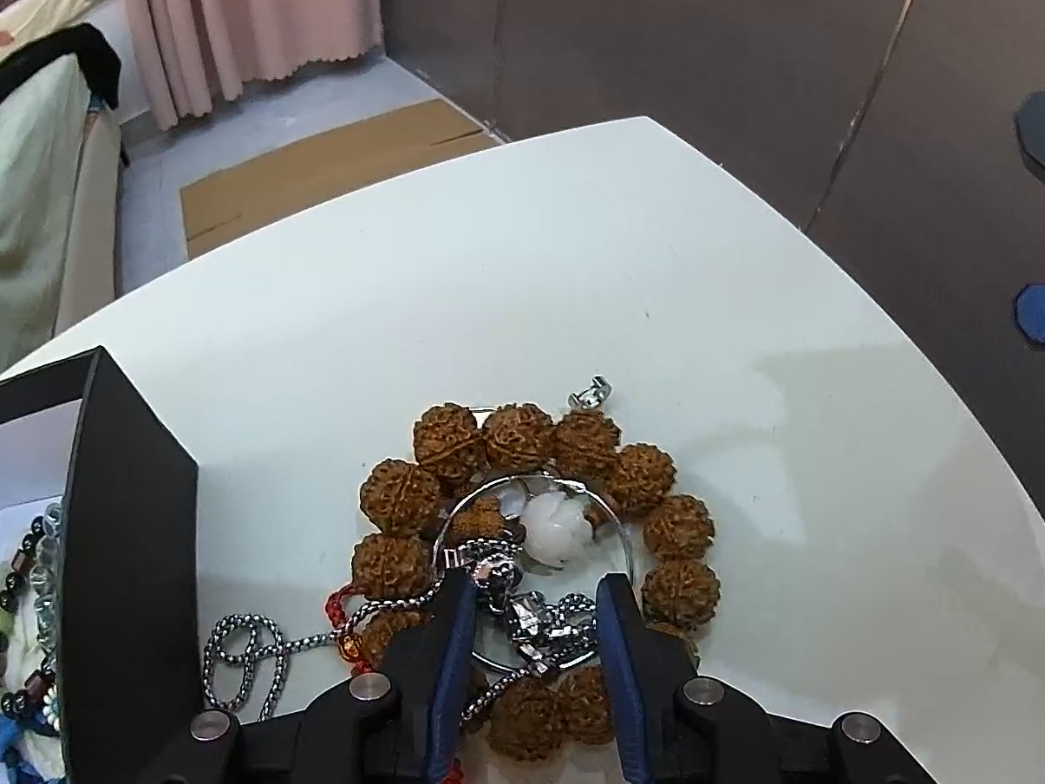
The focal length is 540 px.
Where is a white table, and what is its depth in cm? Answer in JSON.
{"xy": [440, 264], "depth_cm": 18.8}
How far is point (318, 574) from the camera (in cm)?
13.2
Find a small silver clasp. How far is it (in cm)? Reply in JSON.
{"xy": [591, 392], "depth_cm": 15.7}
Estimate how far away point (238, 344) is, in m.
0.166
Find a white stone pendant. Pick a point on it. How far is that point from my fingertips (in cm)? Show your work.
Where the fingertips would meet: pixel (529, 589), depth ≈ 13.1 cm
White stone pendant: pixel (551, 529), depth ≈ 12.8 cm
Ahead = object depth - fingertip depth = 12.8 - 13.1 = -0.3 cm
Right of the fingertips ≈ 0.5 cm
Down from the fingertips ≈ -1.6 cm
Straight-line distance = sqrt(ahead^2 + right^2 + down^2) = sqrt((-0.3)^2 + 0.5^2 + (-1.6)^2) = 1.7 cm
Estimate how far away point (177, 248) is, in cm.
82.2
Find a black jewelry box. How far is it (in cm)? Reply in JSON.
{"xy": [127, 507], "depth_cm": 9.7}
